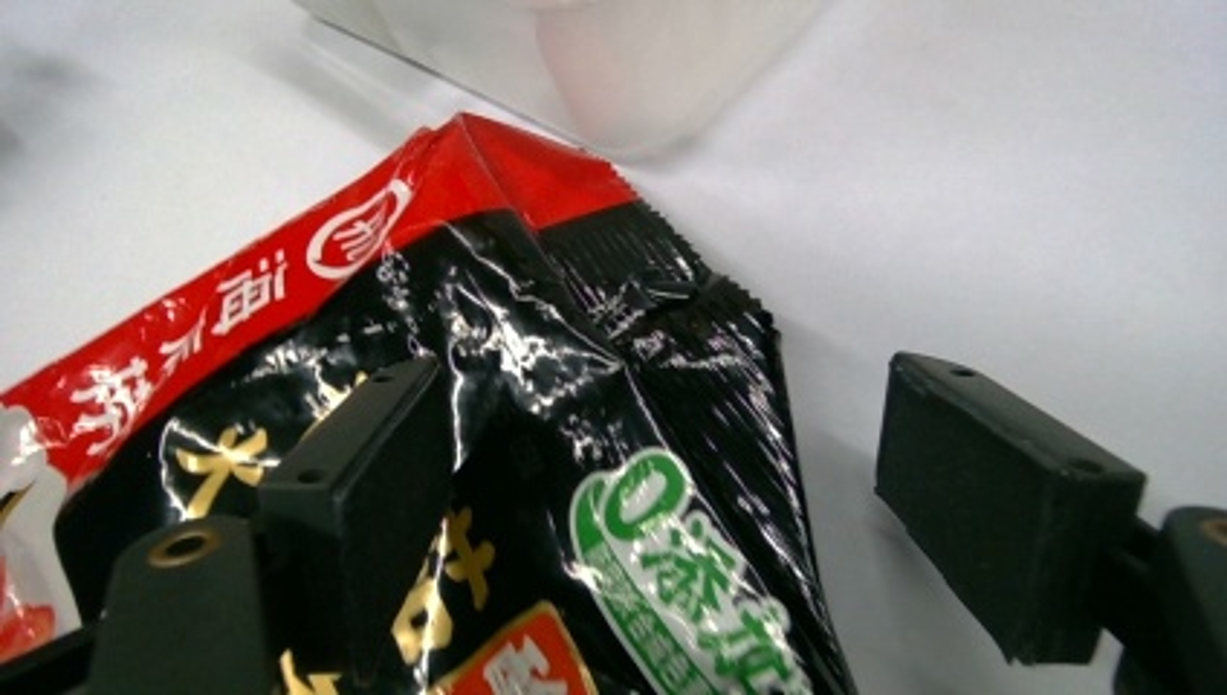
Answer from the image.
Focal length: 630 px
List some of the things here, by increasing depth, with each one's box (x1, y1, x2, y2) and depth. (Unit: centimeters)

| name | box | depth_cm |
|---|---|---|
| black snack packet | [58, 197, 854, 695] | 8.9 |
| white plastic container | [295, 0, 819, 153] | 13.6 |

